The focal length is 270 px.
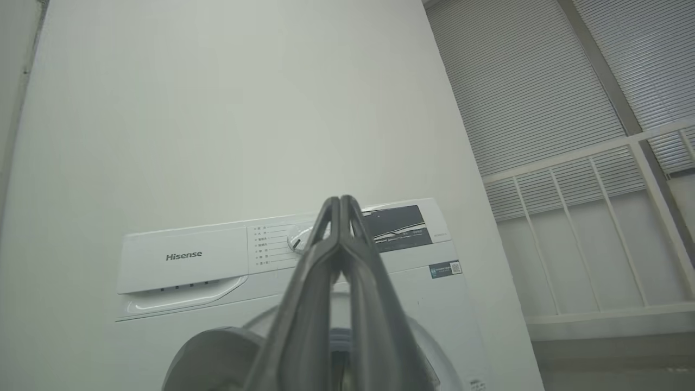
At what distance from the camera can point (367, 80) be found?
1338mm

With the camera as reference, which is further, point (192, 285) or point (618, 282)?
point (618, 282)

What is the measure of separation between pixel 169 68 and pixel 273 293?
1.120m

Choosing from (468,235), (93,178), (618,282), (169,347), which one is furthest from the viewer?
(618,282)

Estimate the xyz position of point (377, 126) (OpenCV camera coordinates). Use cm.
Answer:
(15.0, -28.9, 126.4)

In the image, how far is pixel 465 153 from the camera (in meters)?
1.362

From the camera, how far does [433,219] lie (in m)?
0.560

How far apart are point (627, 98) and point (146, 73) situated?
2.723m

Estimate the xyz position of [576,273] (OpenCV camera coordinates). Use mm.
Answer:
(1481, 548, 1665)

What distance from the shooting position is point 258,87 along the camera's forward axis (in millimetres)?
1168

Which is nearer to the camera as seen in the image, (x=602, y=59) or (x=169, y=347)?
(x=169, y=347)

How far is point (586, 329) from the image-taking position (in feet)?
5.073

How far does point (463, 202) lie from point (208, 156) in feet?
3.715

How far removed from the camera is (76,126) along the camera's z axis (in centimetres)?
94.5

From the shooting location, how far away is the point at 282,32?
1301 mm

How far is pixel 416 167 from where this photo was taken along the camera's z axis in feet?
4.135

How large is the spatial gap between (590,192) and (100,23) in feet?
9.119
